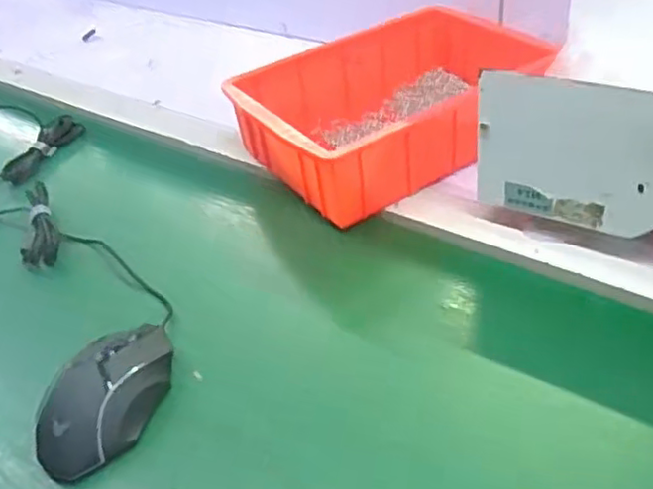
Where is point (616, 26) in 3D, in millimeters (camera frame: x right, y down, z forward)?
(275, -207, 587)

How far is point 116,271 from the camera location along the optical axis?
59.9 cm

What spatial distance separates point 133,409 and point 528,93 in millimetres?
363

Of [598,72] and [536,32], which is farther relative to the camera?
[536,32]

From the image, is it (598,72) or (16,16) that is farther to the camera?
(16,16)

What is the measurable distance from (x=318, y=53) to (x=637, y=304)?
422 mm

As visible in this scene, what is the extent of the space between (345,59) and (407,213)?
0.759 feet

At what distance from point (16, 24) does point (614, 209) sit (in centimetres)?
109.0

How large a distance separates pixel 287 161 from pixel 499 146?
0.21m

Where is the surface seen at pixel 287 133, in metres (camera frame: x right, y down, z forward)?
(-0.034, -0.099, 0.567)

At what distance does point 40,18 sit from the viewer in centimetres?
114.8

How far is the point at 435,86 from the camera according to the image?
0.77 metres

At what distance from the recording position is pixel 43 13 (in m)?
1.16

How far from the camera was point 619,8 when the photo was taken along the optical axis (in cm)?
58.1

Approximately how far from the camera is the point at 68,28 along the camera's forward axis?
42.86 inches

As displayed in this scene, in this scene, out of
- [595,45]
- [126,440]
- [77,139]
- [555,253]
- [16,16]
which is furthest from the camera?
[16,16]

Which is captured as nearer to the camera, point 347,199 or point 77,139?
point 347,199

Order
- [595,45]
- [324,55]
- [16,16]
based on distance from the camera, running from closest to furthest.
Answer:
1. [595,45]
2. [324,55]
3. [16,16]

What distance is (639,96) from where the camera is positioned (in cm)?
42.4

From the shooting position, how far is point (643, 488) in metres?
0.47

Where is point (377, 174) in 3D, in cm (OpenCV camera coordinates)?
(4.6, -6.3, 56.8)

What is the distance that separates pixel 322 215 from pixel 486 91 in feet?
0.63

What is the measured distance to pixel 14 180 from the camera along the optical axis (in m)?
0.73
